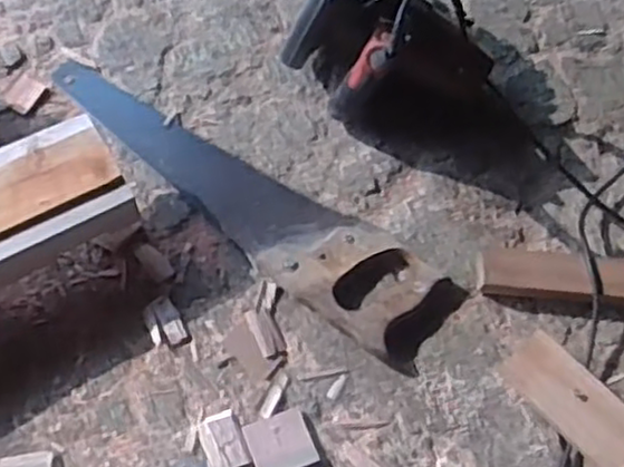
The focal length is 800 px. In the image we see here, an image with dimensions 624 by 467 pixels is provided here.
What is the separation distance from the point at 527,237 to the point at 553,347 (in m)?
0.142

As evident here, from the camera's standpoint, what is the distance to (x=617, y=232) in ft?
2.857

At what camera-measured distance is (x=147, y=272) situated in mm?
845

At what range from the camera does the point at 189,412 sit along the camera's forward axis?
30.89 inches

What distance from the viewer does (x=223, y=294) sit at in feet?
2.742

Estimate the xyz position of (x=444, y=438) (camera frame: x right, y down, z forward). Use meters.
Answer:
(0.131, 0.202, 0.777)

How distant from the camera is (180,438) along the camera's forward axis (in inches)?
30.45

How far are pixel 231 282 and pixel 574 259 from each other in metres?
0.358

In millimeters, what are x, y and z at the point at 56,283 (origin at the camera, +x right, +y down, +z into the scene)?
(-269, 53, 847)

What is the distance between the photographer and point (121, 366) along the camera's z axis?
805 millimetres

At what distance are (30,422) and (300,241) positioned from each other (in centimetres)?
32.2

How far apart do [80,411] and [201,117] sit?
0.359 m

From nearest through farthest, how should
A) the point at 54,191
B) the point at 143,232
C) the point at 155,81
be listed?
1. the point at 54,191
2. the point at 143,232
3. the point at 155,81

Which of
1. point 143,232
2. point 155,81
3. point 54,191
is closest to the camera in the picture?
point 54,191

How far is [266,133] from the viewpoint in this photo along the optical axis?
3.024 feet

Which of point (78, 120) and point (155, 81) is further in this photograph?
point (155, 81)

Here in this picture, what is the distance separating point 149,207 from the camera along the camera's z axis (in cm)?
89.3

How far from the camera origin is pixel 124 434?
0.777 meters

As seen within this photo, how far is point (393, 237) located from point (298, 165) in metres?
0.139

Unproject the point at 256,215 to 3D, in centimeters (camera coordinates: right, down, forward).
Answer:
(-6.0, -1.9, 85.9)

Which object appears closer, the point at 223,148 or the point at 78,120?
the point at 78,120

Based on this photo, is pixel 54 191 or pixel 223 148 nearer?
pixel 54 191

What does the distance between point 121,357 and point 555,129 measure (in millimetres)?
553
